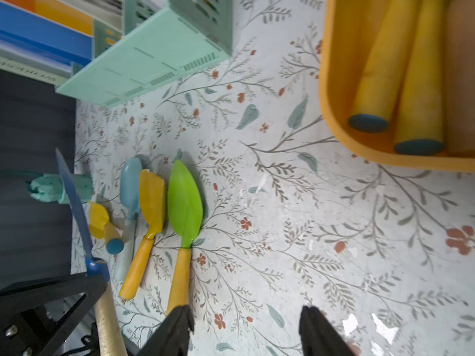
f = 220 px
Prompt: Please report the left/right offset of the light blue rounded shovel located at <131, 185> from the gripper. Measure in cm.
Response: 20.5 cm left, more or less.

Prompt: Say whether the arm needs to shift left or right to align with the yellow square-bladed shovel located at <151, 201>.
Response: My answer: left.

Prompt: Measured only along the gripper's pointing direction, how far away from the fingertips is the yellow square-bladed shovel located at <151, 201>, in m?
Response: About 0.219 m.

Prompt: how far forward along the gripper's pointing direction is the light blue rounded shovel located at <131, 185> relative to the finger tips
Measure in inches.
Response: Roughly 11.1 in.

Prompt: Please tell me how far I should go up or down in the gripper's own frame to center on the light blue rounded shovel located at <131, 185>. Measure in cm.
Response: Move 7.3 cm down.

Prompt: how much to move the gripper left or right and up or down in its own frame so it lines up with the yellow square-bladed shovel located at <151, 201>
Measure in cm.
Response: Move 14.2 cm left and 6.6 cm down.

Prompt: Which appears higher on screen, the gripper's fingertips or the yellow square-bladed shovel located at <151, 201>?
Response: The yellow square-bladed shovel located at <151, 201> is higher in the picture.

